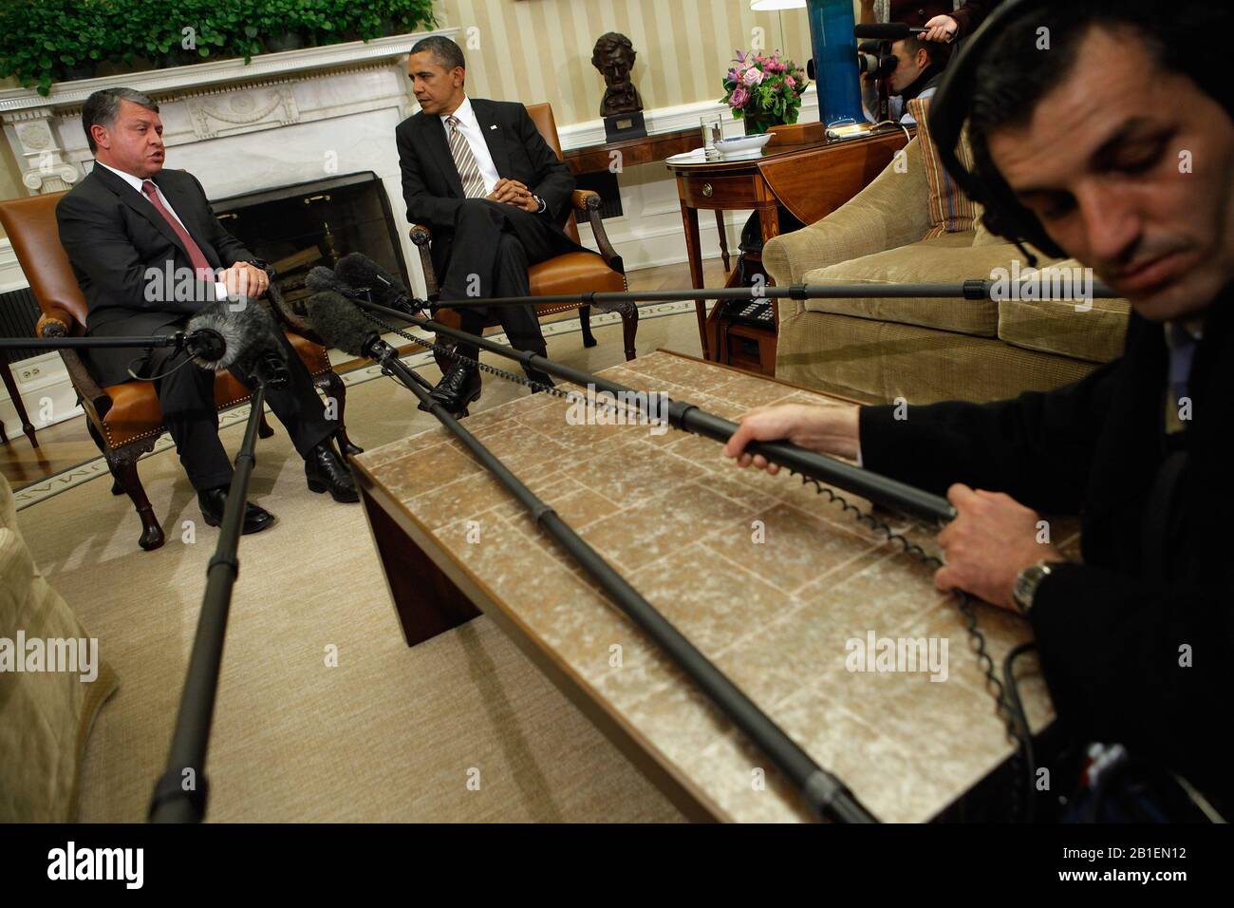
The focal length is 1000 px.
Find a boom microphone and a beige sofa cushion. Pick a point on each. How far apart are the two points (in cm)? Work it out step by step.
Boom microphone: pixel (237, 341), depth: about 197.9 cm
Beige sofa cushion: pixel (921, 271), depth: about 210.7 cm
Difference in the image plane: about 139.8 cm
Depth difference = 210.7 - 197.9 = 12.8 cm
Distance = sqrt(difference in the image plane^2 + depth difference^2) = sqrt(139.8^2 + 12.8^2) = 140.4 cm
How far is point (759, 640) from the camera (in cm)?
109.5
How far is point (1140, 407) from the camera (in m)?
0.987
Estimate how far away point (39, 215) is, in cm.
265.3
